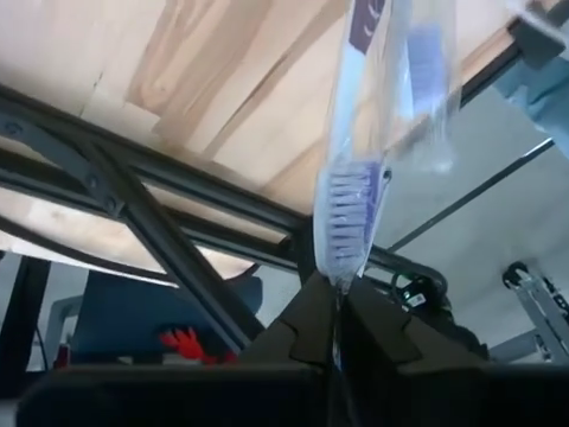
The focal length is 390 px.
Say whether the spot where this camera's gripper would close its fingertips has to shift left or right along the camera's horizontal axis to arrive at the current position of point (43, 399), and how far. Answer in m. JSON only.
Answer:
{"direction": "left", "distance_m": 0.037}

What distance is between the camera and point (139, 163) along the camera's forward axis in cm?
30.1

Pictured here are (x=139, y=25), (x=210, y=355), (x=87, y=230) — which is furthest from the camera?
(x=210, y=355)

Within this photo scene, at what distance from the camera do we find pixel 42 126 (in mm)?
256

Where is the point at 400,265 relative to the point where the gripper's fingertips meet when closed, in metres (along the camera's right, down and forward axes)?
(0.144, 0.051, 0.411)

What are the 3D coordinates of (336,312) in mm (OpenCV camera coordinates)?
(12, 22, 85)

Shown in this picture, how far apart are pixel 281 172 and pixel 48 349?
107.4 centimetres

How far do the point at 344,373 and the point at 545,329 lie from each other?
284.1cm

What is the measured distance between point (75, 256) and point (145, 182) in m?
0.136

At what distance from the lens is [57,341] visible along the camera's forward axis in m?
1.101

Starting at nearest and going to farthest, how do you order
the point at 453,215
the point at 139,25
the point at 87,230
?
the point at 139,25, the point at 87,230, the point at 453,215

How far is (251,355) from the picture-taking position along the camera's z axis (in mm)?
60

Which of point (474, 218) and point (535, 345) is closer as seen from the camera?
point (474, 218)

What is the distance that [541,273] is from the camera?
2.634m

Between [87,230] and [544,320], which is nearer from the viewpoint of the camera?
[87,230]

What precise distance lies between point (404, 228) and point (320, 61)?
5.698ft

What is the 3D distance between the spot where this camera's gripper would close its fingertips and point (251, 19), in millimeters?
208

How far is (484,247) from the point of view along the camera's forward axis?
224.2 centimetres

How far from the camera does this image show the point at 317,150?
34.8cm

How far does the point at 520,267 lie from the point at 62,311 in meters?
2.611

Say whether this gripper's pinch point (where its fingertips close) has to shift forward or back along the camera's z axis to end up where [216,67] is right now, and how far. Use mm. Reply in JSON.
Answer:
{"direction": "forward", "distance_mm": 163}

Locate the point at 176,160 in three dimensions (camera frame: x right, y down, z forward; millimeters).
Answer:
(-91, -44, 327)

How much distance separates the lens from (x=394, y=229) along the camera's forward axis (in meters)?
1.900

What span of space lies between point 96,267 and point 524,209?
2.206 m

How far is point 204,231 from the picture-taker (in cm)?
37.6

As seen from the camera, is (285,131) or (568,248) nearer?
(285,131)

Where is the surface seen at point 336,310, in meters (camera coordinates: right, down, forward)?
(0.012, 0.022, 0.085)
